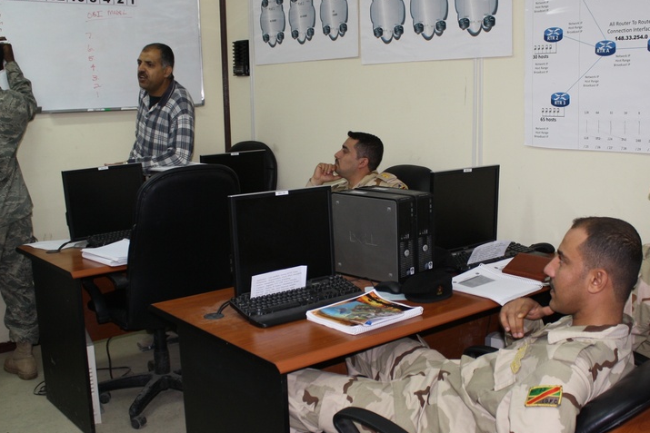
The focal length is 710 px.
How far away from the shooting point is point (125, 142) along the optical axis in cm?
472

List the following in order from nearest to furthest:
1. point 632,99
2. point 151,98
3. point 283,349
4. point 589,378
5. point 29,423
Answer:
point 589,378
point 283,349
point 632,99
point 29,423
point 151,98

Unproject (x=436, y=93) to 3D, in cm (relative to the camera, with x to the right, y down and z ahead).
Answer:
(58, -64, 366)

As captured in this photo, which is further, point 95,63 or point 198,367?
point 95,63

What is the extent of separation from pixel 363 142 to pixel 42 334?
185 cm

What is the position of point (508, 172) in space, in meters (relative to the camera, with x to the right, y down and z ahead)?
(0.89, -0.21, 3.38)

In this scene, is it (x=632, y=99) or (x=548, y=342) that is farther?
(x=632, y=99)

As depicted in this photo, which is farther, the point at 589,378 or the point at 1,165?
the point at 1,165

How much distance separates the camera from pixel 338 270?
2802 mm

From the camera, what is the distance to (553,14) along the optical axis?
3.08 m

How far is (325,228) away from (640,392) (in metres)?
1.31

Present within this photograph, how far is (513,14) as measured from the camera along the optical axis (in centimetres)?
324

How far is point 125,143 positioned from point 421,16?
7.13 feet

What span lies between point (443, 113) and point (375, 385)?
196 cm

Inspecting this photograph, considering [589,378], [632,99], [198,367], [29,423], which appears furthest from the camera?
[29,423]

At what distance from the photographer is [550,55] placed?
312cm

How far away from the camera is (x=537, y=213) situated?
3.28 m

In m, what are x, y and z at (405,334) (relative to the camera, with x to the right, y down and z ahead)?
(0.25, 0.36, 2.16)

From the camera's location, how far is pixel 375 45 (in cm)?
396

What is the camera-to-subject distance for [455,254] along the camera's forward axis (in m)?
3.05

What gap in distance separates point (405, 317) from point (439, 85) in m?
1.75

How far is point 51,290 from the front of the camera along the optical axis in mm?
3327

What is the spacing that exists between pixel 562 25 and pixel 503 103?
0.45 metres
